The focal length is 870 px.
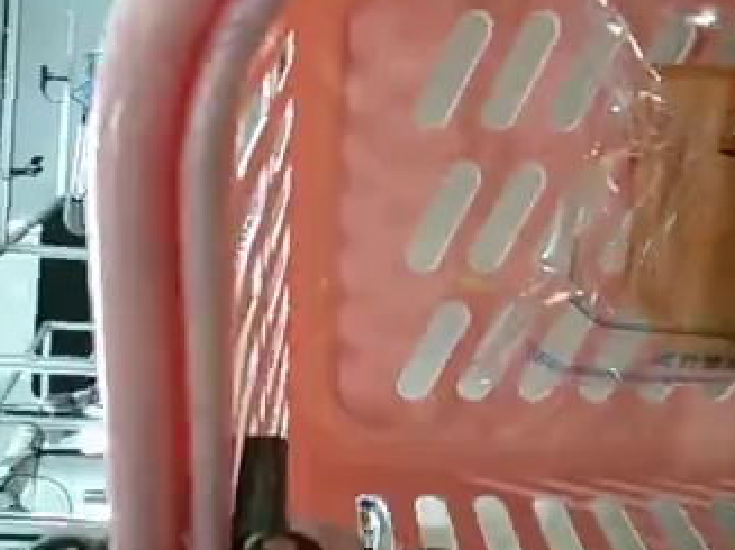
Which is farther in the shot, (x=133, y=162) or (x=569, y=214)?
(x=569, y=214)

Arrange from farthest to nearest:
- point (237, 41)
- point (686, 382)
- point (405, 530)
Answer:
point (686, 382), point (405, 530), point (237, 41)

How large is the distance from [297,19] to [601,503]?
151 mm

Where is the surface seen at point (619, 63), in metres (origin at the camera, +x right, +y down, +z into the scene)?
(0.068, -0.058, 0.239)

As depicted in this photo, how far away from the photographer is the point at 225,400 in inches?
3.73

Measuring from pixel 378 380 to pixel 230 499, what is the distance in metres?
0.161

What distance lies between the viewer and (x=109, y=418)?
0.092 meters

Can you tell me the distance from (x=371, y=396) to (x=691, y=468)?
0.299ft

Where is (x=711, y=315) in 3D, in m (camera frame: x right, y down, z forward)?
(0.101, 0.011, 0.271)

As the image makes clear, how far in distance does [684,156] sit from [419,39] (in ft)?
0.274

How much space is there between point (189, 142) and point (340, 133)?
155mm

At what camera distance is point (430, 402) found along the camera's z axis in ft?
0.859

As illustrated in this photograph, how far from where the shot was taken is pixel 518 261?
0.258 m

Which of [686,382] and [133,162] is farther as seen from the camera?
[686,382]

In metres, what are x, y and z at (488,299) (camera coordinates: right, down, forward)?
(0.035, 0.006, 0.259)

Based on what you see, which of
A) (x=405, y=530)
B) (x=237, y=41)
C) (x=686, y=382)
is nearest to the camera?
(x=237, y=41)

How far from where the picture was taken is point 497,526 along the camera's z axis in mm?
238

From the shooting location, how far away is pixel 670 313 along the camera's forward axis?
269mm

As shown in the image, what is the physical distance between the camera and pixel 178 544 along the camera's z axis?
0.098 metres

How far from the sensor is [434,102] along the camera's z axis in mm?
237

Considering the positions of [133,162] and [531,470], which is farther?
[531,470]

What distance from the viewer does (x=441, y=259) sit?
254 mm

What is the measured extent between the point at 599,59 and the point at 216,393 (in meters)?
0.179
